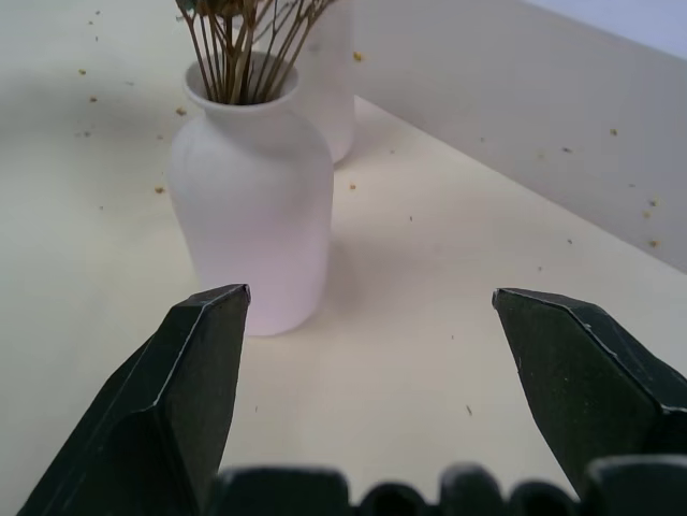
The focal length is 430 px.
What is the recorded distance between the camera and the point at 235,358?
3.57 inches

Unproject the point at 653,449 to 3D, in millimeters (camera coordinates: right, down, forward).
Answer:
(44, 27, 59)

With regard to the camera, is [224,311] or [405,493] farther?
[224,311]

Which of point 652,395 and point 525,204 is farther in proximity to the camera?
point 525,204

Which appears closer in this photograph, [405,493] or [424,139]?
[405,493]

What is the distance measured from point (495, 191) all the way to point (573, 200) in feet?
0.215

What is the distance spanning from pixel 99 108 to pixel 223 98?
0.286 meters

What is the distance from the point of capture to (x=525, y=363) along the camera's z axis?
90 mm

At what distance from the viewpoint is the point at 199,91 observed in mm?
181

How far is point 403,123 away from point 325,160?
26.1cm

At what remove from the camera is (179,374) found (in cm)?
6.3

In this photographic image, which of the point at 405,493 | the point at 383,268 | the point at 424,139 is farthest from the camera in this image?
the point at 424,139

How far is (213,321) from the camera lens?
77 mm

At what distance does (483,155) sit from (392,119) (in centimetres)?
10.0

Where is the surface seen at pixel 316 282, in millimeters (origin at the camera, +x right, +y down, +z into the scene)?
(-13, 15, 250)

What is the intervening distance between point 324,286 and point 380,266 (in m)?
0.046

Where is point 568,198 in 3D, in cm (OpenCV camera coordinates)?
(20.1, -5.2, 36.8)

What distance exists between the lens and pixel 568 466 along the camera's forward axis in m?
0.074

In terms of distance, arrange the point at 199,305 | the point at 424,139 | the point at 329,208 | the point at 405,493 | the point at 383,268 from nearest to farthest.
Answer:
the point at 405,493
the point at 199,305
the point at 329,208
the point at 383,268
the point at 424,139

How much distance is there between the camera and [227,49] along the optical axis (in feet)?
0.549

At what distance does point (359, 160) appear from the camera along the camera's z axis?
0.386 meters

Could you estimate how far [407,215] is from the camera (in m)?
0.347

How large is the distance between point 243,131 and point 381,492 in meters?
0.150
